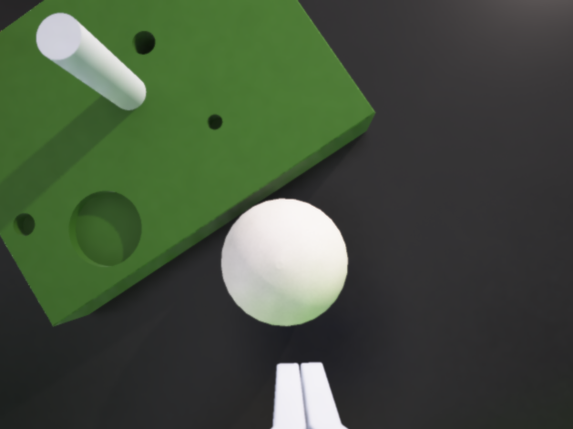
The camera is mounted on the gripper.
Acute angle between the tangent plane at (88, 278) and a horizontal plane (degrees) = 0
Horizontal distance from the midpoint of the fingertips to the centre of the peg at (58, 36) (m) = 0.14
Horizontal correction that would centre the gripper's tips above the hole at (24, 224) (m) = 0.14
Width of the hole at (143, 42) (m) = 0.01
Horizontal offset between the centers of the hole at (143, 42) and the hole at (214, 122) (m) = 0.05
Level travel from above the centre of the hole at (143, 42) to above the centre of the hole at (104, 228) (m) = 0.09
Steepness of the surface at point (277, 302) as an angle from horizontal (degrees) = 35
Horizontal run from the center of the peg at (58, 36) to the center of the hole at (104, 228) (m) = 0.06
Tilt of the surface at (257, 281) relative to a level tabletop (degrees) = 23
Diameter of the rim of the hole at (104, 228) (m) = 0.04
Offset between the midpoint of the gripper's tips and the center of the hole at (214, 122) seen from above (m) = 0.10
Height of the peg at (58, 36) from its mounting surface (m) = 0.06
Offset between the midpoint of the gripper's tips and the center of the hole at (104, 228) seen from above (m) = 0.10
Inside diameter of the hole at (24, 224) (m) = 0.01
